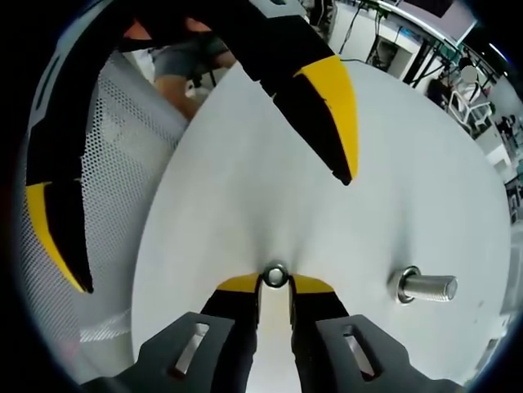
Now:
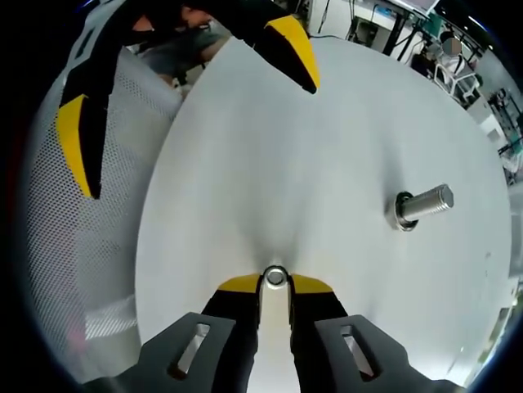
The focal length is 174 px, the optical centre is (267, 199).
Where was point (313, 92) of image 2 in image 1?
[347, 182]
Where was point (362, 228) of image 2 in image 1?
[362, 299]
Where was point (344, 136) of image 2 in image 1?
[363, 197]
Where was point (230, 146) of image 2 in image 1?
[236, 198]
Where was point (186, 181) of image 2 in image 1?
[186, 231]
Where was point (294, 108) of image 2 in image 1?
[313, 156]
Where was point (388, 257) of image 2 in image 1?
[381, 323]
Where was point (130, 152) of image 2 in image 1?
[127, 185]
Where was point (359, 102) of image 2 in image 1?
[384, 152]
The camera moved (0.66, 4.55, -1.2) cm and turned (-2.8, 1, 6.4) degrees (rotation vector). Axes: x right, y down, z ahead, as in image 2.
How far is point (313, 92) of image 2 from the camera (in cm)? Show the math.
Match in image 1: (347, 182)
Lens distortion: too large to triangulate
Estimated depth ≈ 8.3 cm
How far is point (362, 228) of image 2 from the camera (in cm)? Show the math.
Match in image 1: (362, 299)
Lens distortion: too large to triangulate
Estimated depth ≈ 13.3 cm
